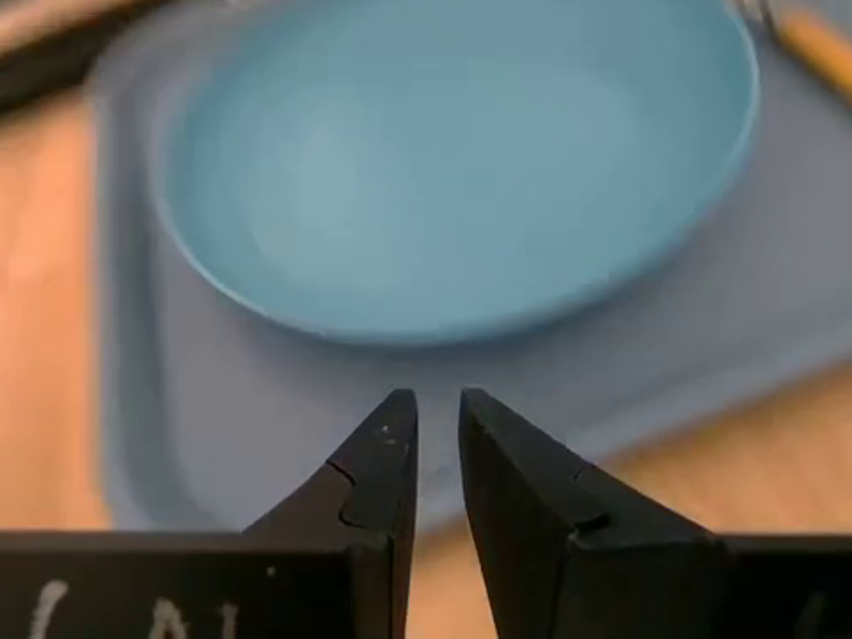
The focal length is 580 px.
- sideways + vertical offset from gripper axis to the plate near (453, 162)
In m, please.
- Move the gripper 0.020 meters right and 0.036 meters up.
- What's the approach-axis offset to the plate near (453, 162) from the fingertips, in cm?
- Estimated 17.8 centimeters.
